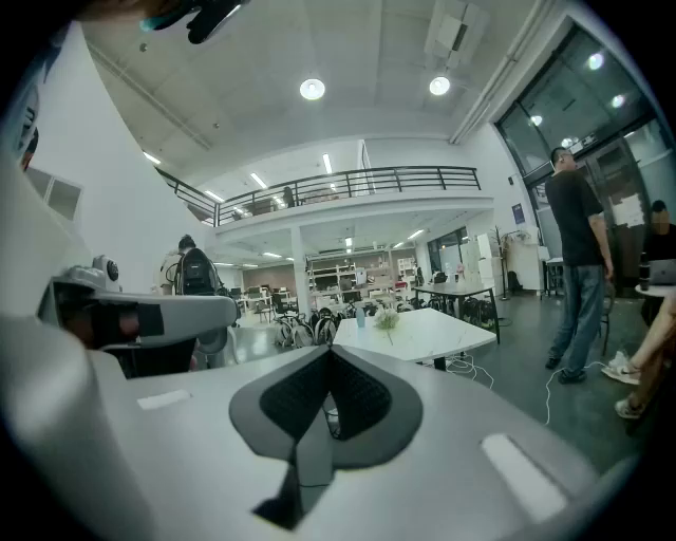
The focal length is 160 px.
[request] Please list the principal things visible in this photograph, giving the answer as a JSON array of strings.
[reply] ["gripper", "people", "tables", "backpack", "laptop", "balcony railing", "ceiling lights", "white flowers", "chairs", "glass doors", "cable"]
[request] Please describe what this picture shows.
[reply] The picture shows a wide-angle view, with a dark gripper in the foreground, of a spacious indoor workspace containing tables, several people and an upper level bordered by a railing.
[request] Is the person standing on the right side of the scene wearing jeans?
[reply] Yes, the person is wearing jeans.
[request] How far off is pixel (329, 194) from whoever took this picture? In metres, please. Reply in plain English.
[reply] Roughly 3.66 m from the viewpoint.
[request] I'd like to know which is nearer the camera: pixel (221, 169) or the point at (360, 314). Reply in plain English.
[reply] Looks like the point at (360, 314).
